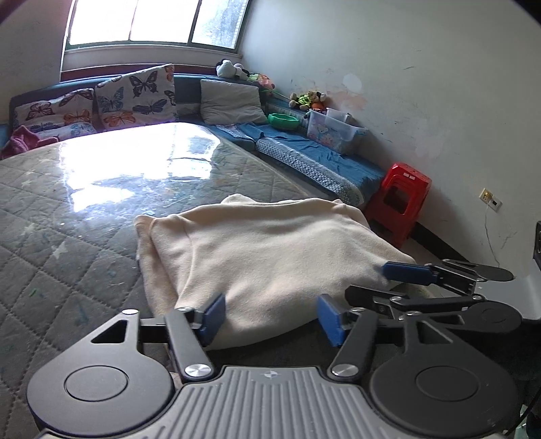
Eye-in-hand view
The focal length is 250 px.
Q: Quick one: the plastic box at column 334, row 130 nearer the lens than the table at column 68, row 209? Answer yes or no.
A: No
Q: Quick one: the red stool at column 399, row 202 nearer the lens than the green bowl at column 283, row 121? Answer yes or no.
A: Yes
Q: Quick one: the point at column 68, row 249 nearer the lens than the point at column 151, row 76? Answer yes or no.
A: Yes
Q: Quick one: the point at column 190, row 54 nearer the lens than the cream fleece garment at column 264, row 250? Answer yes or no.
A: No
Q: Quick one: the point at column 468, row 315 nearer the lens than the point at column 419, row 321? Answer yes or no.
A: No
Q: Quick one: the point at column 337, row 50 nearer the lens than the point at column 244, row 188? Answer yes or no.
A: No
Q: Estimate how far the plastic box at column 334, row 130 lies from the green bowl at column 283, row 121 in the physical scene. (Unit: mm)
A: ~436 mm
